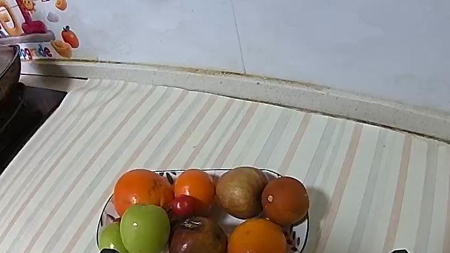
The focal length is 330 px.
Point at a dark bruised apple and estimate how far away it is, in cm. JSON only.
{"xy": [198, 245], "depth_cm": 33.0}
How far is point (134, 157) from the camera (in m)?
0.520
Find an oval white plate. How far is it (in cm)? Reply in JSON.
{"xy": [301, 244], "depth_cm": 36.0}
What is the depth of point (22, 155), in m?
0.571
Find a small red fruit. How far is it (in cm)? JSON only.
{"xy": [182, 205], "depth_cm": 35.7}
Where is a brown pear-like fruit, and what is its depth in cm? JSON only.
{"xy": [241, 192], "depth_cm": 37.0}
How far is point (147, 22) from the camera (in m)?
0.531
